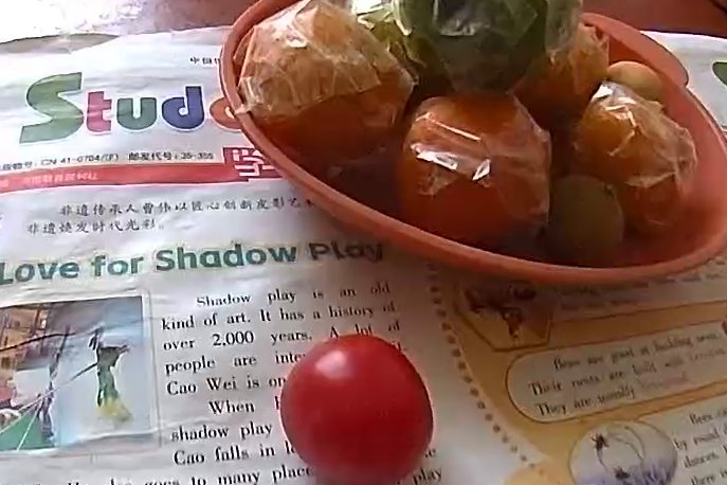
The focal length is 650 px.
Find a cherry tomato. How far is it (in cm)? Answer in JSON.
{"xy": [355, 402], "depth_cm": 11.5}
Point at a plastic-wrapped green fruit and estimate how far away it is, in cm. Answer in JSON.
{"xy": [485, 5], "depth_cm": 12.3}
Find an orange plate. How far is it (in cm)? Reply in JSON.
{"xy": [708, 226], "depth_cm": 15.2}
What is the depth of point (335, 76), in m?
0.137
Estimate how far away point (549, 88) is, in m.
0.169
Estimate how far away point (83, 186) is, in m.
0.164
